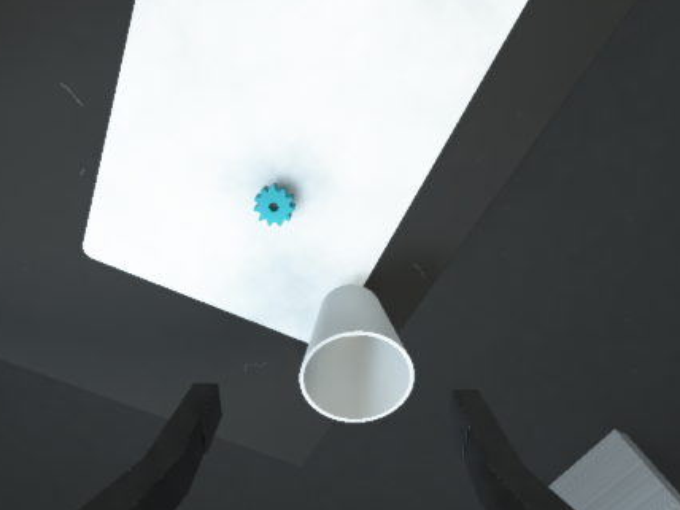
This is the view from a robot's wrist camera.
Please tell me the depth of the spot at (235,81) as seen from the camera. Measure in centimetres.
30 cm.
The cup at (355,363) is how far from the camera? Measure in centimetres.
35 cm.
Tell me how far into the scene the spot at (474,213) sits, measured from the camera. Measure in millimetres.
344 mm.
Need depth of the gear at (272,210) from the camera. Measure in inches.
13 in.
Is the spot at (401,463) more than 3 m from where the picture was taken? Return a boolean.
False
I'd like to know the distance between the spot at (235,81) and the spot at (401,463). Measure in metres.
1.59 m.
